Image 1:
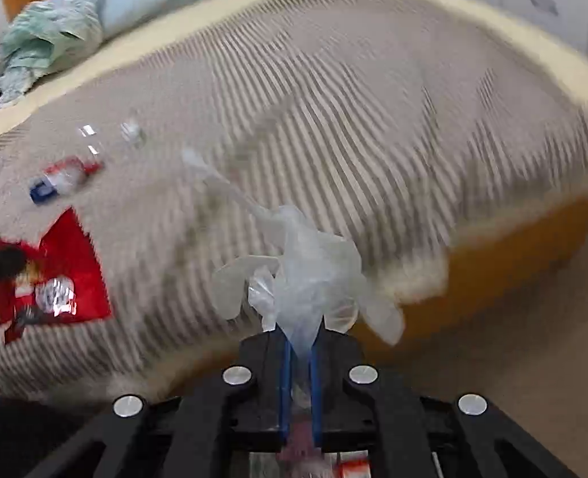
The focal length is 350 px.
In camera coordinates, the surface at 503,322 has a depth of 0.67 m.
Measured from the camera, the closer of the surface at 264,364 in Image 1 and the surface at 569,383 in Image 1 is the surface at 264,364 in Image 1.
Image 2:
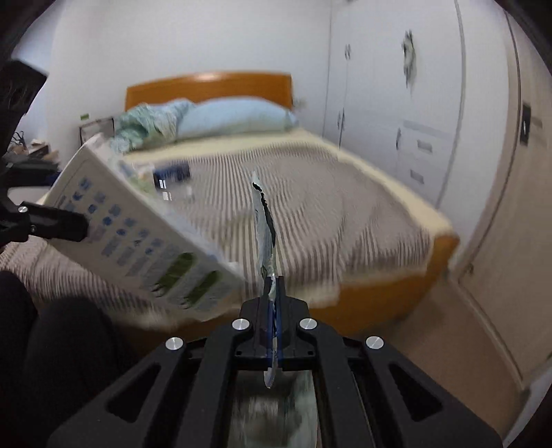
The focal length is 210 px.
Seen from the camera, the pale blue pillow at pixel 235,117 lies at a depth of 1.35 m.
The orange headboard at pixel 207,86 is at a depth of 1.66 m.
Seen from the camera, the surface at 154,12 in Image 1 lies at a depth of 1.10 m.
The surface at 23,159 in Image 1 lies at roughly 0.55 m from the camera.
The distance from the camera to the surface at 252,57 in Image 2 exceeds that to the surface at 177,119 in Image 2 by 0.44 m.
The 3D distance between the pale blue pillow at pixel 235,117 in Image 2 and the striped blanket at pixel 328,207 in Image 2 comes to 1.17 m.
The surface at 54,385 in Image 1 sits 0.29 m from the camera.
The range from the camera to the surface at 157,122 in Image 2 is 1.07 m.
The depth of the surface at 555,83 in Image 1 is 0.36 m.
